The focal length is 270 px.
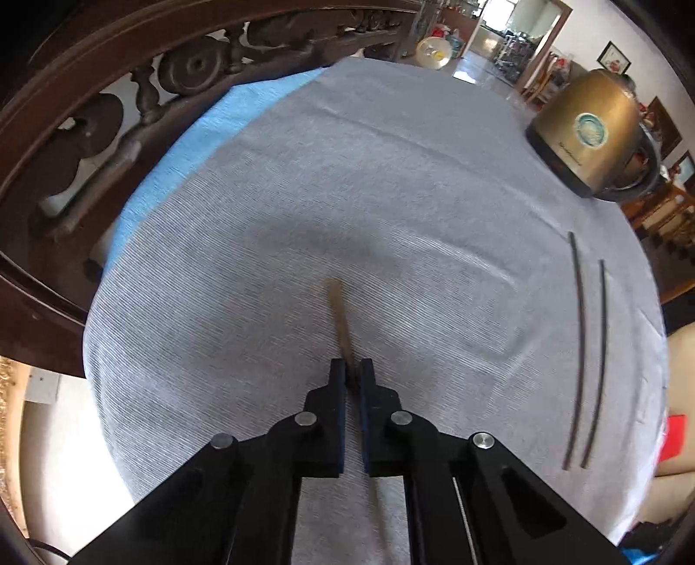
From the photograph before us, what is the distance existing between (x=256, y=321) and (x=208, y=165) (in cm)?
12.0

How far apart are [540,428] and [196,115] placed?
15.00 inches

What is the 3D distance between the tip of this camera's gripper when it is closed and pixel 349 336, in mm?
16

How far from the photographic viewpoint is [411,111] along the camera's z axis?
9.21 inches

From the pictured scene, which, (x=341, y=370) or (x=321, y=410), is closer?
(x=321, y=410)

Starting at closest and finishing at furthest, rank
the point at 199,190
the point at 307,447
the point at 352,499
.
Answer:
the point at 307,447, the point at 352,499, the point at 199,190

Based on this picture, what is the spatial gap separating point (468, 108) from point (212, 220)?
1.185 ft

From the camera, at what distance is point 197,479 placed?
0.168 feet

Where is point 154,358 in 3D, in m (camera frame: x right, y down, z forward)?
(-0.100, 0.031, 0.110)

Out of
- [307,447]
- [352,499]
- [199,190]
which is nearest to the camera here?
[307,447]

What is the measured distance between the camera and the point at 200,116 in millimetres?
174

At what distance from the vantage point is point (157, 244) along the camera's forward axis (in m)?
0.127

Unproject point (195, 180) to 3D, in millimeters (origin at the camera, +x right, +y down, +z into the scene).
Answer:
(-103, -80, 148)

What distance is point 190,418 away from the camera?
106 millimetres

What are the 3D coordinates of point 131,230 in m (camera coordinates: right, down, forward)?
(-0.135, -0.042, 0.122)

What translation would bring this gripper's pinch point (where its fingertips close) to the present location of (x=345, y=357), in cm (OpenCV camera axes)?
(0.0, -0.5, 0.2)

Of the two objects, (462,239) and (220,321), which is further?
(462,239)

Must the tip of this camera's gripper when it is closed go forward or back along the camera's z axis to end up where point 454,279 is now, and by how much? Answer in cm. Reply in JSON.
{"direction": "forward", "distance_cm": 3.2}

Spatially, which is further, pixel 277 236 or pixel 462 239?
pixel 462 239

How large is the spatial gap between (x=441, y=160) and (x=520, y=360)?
17.9cm

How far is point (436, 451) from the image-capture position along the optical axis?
6.3cm

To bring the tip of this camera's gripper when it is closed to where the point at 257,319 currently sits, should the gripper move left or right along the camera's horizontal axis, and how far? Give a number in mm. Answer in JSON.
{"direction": "left", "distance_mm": 45}

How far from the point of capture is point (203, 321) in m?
0.124

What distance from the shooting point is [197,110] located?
169mm

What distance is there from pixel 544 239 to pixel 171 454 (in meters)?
0.329

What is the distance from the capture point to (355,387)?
12.7 centimetres

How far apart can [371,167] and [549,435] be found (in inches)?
9.69
